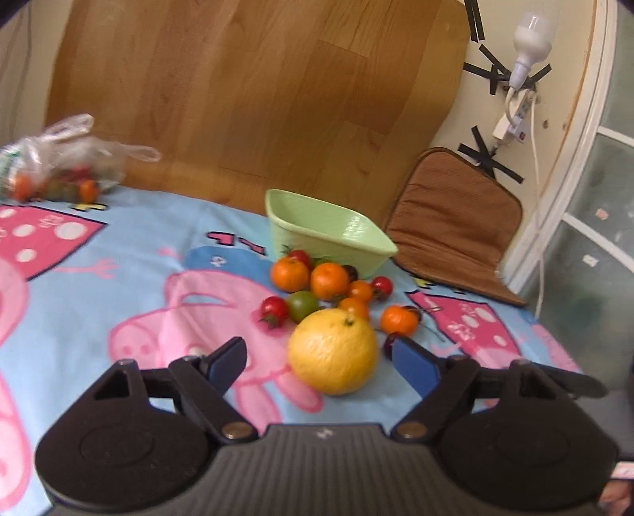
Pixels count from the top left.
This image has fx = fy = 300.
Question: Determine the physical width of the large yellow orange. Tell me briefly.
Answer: 0.061 meters wide.

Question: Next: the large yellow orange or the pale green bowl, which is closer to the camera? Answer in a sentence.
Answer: The closer one is the large yellow orange.

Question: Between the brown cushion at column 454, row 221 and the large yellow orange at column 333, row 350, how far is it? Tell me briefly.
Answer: Around 0.517 meters, point to point.

